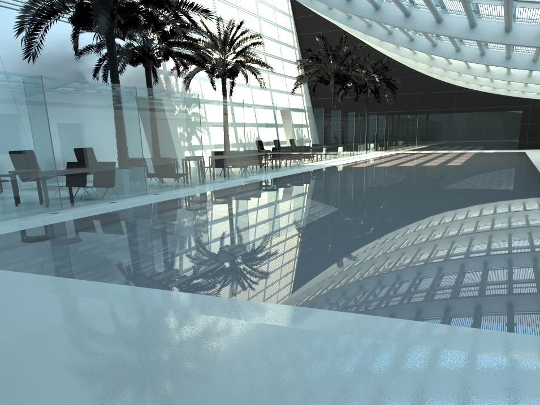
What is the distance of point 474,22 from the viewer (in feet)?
47.9

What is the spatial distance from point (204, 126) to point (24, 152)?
260 inches

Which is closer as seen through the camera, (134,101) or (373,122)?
(134,101)

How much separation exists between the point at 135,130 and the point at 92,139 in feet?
4.97

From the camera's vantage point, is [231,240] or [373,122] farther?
[373,122]

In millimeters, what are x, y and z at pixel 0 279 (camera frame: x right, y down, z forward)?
(-2959, 845, 5386)

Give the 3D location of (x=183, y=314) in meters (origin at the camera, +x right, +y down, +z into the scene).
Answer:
(-0.73, 0.93, 4.04)

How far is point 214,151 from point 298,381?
13925 millimetres

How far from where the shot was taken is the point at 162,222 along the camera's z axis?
29.6ft

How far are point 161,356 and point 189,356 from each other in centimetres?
19

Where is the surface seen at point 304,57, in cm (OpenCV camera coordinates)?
(284, -1160, 4322)

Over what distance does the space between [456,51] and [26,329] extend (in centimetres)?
2078

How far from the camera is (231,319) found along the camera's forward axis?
3.89m

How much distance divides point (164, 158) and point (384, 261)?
9.39 m

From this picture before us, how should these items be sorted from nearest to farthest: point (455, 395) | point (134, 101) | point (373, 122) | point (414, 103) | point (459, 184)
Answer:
point (455, 395)
point (134, 101)
point (459, 184)
point (373, 122)
point (414, 103)

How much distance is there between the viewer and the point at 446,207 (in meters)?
10.0

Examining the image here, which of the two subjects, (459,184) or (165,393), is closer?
(165,393)

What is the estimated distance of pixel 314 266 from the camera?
18.6ft

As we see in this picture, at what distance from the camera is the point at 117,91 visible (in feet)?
40.5

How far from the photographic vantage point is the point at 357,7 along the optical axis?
16.5 m

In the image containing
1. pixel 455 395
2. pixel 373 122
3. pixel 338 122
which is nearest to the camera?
pixel 455 395

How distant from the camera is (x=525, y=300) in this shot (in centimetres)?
429

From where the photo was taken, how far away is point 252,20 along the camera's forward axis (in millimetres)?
35849
